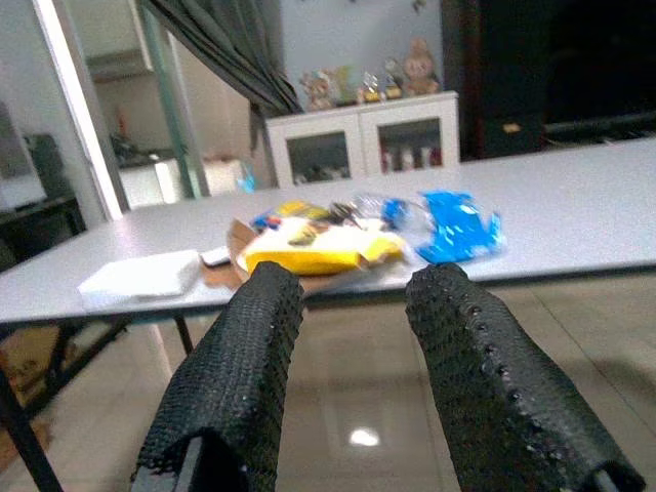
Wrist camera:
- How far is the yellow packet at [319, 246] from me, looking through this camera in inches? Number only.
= 19.5
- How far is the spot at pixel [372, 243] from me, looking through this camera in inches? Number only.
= 19.5
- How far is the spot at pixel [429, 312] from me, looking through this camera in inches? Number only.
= 3.7
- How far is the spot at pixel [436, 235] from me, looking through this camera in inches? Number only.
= 20.1
